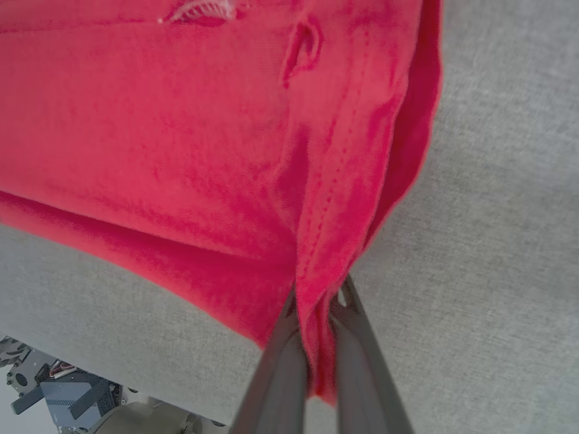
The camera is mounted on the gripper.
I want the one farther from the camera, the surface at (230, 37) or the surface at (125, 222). The surface at (125, 222) is more distant.
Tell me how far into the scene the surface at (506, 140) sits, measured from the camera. I'd say 3.7 inches.
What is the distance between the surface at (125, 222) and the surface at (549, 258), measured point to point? Around 6.6 inches, point to point.
